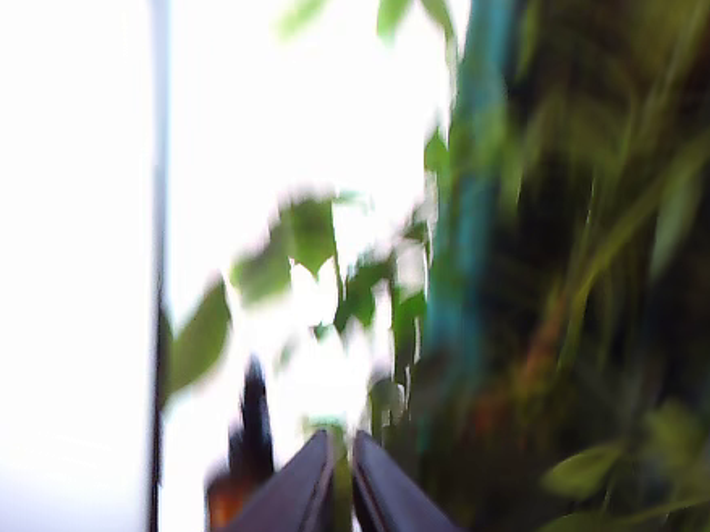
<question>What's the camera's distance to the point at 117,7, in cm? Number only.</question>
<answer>28.5</answer>
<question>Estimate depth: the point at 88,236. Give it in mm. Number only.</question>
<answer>312</answer>
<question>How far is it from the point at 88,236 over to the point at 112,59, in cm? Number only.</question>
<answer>7.5</answer>
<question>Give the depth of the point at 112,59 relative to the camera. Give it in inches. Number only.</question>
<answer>11.4</answer>
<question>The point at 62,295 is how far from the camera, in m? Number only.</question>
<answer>0.319</answer>
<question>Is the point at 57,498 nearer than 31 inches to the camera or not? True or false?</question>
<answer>true</answer>
